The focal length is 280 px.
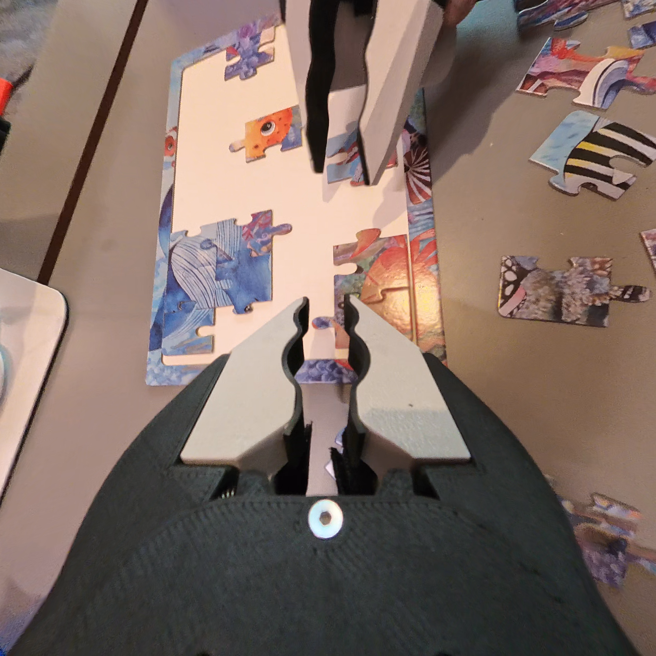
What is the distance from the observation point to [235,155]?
220 millimetres

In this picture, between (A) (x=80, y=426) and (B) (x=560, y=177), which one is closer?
(B) (x=560, y=177)

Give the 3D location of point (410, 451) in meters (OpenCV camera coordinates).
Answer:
(0.019, 0.029, 0.064)

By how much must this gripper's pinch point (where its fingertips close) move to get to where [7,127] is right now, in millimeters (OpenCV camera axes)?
(-1024, -624, 728)

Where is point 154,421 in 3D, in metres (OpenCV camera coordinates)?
(-0.045, 0.024, 0.071)

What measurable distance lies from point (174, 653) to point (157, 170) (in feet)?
1.009

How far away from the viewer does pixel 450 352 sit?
0.151 metres

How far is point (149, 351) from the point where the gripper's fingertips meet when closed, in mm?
159

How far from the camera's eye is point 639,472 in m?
0.121

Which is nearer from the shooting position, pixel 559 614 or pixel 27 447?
pixel 559 614

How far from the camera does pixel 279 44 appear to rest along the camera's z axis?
0.222 metres

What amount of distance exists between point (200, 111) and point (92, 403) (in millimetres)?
264

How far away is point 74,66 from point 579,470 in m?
0.576

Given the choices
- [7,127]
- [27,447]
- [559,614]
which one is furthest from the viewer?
[7,127]

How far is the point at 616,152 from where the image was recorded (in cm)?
14.0

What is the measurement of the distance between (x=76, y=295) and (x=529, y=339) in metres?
0.355

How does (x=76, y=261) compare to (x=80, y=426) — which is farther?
(x=76, y=261)

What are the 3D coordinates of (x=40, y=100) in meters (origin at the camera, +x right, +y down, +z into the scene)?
(-0.342, -0.271, 0.327)

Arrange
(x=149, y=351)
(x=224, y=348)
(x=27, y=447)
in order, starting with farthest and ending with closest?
(x=27, y=447) → (x=149, y=351) → (x=224, y=348)

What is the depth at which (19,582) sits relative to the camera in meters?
0.222

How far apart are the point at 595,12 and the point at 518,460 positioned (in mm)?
249

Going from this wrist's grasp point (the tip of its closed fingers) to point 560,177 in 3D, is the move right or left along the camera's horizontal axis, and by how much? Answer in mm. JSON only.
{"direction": "right", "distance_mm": 124}

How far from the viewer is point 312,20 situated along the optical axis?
12.6cm

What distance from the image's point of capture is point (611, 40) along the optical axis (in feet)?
0.489

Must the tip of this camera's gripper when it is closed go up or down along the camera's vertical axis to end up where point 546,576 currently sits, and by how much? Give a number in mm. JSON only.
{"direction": "down", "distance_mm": 56}

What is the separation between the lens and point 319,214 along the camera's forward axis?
189 millimetres

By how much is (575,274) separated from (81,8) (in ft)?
1.909
